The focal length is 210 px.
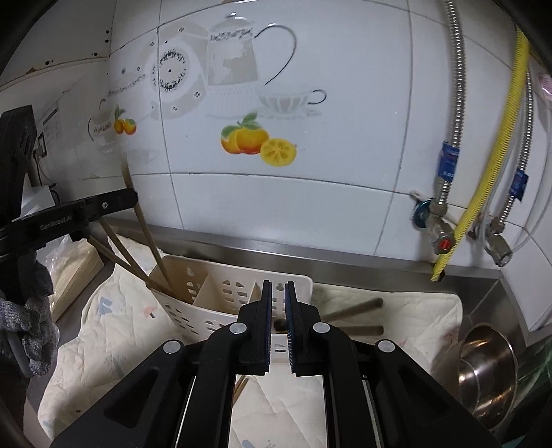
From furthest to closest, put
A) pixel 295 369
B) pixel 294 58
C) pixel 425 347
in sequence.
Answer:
pixel 425 347 → pixel 294 58 → pixel 295 369

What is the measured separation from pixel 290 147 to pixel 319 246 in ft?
0.51

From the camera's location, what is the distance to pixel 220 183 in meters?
0.29

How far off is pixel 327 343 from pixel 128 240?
0.43 meters

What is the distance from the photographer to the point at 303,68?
0.595 ft

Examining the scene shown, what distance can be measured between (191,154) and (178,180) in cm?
5.5

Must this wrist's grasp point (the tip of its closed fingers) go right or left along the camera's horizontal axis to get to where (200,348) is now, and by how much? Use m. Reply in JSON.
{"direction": "left", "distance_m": 0.030}

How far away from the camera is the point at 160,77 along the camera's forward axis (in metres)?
0.21

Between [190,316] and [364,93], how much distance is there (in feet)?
1.06

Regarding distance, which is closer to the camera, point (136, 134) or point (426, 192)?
point (426, 192)

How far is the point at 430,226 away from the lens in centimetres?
20.8

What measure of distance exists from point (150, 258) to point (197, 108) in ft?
0.93

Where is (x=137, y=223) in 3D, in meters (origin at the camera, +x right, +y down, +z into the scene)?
(-0.289, -0.022, 0.379)

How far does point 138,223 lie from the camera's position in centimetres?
38.1

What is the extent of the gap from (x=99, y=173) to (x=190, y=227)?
10.60 inches

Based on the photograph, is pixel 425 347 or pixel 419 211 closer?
pixel 419 211

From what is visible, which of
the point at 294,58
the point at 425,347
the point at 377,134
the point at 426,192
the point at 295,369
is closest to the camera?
the point at 295,369

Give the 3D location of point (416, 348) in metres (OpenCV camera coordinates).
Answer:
(0.244, 0.198, 0.268)

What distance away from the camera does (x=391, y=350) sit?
2.37 inches

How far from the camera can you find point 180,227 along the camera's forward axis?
1.200 ft

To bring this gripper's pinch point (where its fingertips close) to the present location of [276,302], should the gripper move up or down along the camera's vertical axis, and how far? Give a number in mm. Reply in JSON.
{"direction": "down", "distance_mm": 51}

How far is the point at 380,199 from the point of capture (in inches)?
9.95

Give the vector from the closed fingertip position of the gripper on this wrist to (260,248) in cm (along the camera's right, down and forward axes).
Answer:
(-2.4, -1.5, 19.9)

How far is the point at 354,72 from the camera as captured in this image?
171mm

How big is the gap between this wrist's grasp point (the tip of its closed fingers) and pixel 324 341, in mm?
62

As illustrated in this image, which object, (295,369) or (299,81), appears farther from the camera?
(299,81)

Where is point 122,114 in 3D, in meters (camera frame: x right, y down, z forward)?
(-0.259, -0.203, 0.248)
